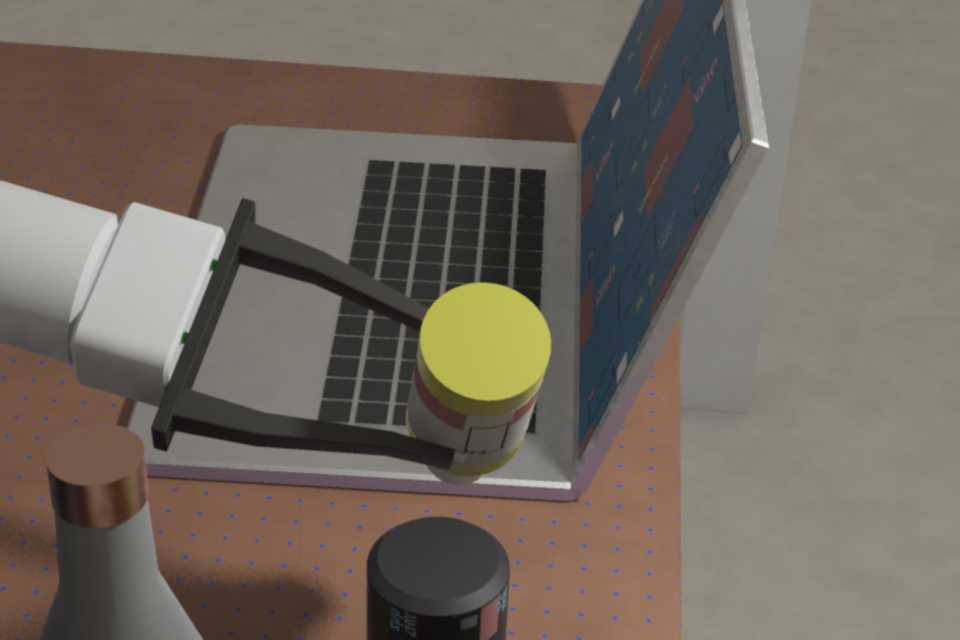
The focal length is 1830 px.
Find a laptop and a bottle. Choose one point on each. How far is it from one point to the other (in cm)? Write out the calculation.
Laptop: pixel (492, 220), depth ≈ 109.2 cm
Bottle: pixel (477, 377), depth ≈ 67.2 cm
Gap across the image ≈ 8.1 cm
Depth gap = 109.2 − 67.2 = 42.0 cm
Total distance = √(gap across the image² + depth gap²) = √(8.1² + 42.0²) = 42.8 cm
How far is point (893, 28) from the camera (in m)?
3.193
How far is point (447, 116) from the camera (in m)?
1.221
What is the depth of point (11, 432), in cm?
93.4
